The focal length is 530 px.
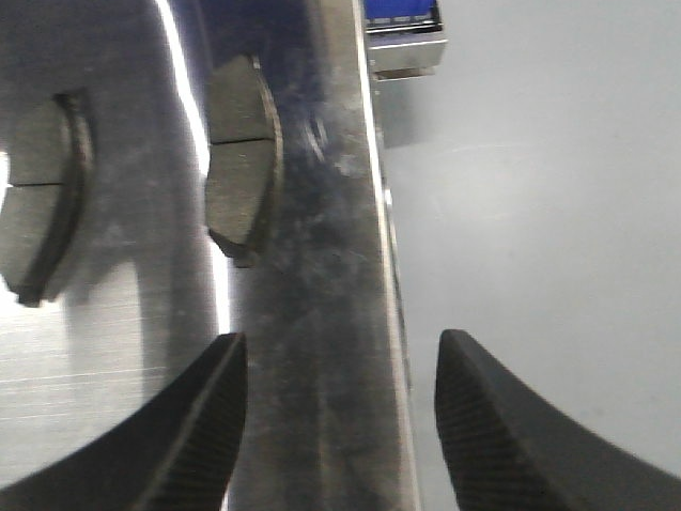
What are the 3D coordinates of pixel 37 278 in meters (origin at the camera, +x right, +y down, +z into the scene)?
(-0.147, 0.011, 0.259)

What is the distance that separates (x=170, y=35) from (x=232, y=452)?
251 mm

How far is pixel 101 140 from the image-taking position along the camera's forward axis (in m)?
0.28

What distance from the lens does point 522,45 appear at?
102.0cm

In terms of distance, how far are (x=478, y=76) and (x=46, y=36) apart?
0.86m

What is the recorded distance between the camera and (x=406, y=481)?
22.7 centimetres

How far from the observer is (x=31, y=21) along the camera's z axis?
0.995 feet

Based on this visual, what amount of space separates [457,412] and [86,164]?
0.787ft

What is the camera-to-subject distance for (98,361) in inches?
9.97

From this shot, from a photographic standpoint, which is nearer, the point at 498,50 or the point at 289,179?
the point at 289,179

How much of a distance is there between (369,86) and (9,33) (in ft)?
0.71

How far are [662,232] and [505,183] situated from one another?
11.48 inches

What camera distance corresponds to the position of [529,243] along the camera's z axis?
36.06 inches

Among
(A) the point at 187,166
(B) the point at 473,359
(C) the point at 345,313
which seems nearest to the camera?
(B) the point at 473,359

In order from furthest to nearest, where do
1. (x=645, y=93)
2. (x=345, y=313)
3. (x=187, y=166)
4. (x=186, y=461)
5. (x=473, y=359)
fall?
1. (x=645, y=93)
2. (x=187, y=166)
3. (x=345, y=313)
4. (x=473, y=359)
5. (x=186, y=461)

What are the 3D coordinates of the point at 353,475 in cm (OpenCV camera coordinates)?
(0.5, 9.4, 23.0)

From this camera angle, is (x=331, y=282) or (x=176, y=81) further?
(x=176, y=81)

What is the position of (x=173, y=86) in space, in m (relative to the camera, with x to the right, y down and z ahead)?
(-0.089, -0.090, 0.279)

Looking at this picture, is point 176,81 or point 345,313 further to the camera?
point 176,81

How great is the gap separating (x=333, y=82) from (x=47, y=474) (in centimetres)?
23.3

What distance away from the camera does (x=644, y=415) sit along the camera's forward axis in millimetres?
924

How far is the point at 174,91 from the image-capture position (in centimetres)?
27.8

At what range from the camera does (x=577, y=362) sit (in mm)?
935
